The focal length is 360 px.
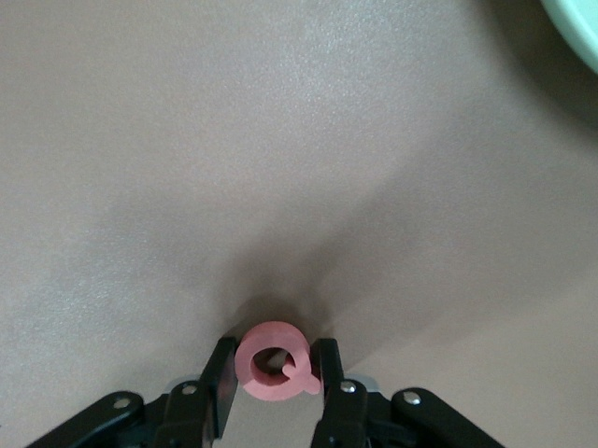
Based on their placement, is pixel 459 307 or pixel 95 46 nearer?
pixel 95 46

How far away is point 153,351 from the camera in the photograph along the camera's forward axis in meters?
0.155

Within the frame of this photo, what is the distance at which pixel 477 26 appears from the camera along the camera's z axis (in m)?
0.135

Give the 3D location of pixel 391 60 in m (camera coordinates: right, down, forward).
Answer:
(0.034, -0.063, 0.137)

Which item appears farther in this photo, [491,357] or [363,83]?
[491,357]

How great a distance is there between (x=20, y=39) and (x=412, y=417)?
0.184 meters

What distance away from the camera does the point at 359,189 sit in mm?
146

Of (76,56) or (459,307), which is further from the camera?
(459,307)

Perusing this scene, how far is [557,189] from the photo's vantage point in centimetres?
14.7

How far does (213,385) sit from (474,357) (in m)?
0.114

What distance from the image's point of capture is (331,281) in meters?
0.152

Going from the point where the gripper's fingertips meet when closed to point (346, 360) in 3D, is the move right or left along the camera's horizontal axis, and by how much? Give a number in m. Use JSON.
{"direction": "right", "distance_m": 0.031}

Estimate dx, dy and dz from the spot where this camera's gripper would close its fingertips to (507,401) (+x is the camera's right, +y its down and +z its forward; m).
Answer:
(0.106, 0.022, 0.001)

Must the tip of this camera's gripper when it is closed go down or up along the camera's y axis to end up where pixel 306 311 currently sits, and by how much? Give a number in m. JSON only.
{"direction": "up", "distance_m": 0.023}

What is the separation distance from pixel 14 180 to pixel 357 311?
0.148 meters

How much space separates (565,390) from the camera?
165 mm

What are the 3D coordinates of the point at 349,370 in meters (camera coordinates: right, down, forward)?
(0.022, 0.064, 0.160)

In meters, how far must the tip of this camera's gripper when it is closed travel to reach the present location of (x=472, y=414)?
0.094

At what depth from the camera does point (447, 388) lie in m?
0.163

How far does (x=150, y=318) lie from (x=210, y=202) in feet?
0.186

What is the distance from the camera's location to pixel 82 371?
15.6cm

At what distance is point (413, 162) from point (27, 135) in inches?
5.94

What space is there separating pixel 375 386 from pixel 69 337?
0.440 feet

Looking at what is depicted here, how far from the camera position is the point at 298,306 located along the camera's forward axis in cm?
15.3

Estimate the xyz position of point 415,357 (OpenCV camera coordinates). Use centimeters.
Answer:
(5.1, 5.8, 15.9)
